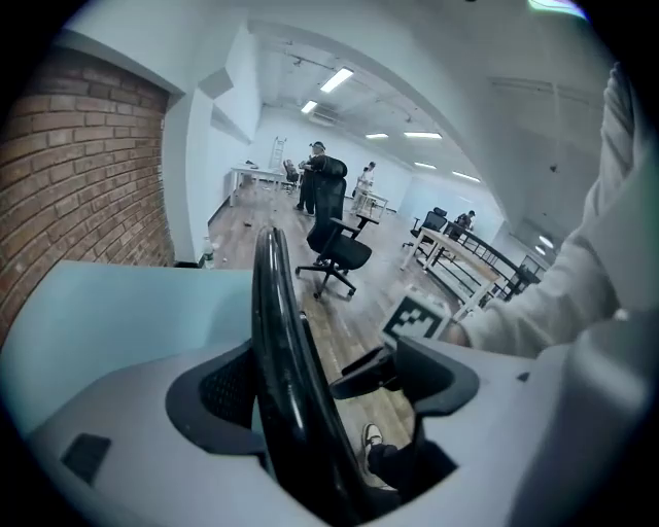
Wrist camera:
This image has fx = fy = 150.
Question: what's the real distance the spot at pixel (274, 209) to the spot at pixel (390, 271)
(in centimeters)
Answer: Roughly 267.9 cm.

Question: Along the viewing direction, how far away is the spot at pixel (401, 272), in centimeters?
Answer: Around 245.1 cm.

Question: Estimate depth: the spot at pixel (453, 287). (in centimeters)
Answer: Somewhere near 236.3 cm.

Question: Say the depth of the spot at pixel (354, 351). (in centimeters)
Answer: 109.1 cm from the camera.

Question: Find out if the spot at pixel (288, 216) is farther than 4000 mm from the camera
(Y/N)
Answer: N

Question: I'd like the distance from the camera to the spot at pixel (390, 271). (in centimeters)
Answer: Somewhere near 237.5 cm.

